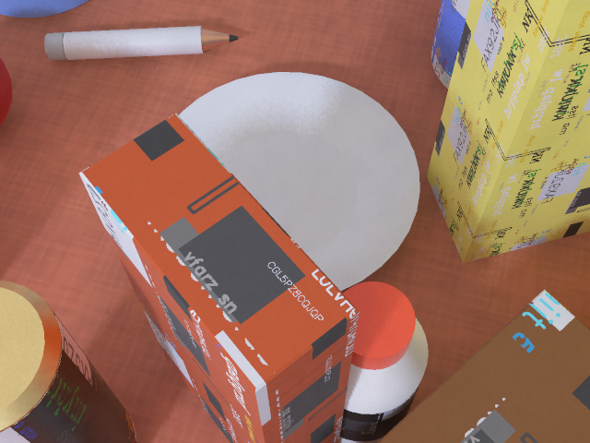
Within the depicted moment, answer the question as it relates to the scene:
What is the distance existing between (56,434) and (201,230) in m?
0.096

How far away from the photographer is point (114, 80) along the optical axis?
0.464 metres

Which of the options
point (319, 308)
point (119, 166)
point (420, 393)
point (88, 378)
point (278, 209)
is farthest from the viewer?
point (278, 209)

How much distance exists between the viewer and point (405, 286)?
39.4 cm

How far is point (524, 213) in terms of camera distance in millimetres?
367

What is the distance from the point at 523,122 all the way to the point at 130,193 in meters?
0.156

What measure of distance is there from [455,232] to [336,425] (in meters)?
0.139

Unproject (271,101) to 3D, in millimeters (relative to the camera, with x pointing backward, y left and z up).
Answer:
(-440, 14, 69)

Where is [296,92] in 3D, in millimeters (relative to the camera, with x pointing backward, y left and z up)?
(-441, -1, 74)

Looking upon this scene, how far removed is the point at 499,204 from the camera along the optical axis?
0.351m

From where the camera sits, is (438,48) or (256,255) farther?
(438,48)

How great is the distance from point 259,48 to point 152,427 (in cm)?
24.0

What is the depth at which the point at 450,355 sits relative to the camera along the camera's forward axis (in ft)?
1.233

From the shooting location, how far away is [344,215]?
0.411 meters

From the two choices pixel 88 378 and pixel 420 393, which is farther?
pixel 420 393

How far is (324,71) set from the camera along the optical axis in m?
0.466

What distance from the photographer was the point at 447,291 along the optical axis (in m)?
0.393
